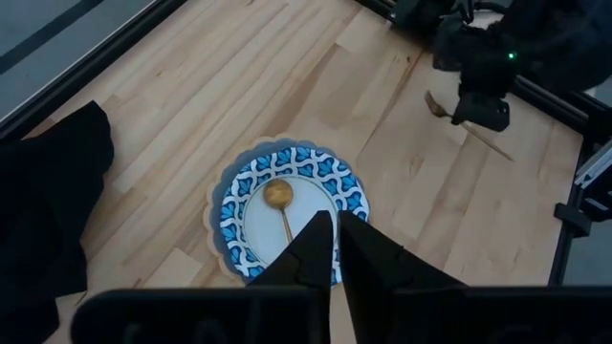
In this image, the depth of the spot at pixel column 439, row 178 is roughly 19 inches.
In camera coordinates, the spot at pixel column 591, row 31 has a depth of 11 inches.
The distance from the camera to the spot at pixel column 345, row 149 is 19 inches.
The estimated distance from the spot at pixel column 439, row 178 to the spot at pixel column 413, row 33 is 12 inches.
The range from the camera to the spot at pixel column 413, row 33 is 23 inches.
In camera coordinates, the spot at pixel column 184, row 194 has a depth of 16 inches.
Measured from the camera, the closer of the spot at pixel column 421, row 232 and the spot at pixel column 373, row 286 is the spot at pixel column 373, row 286.
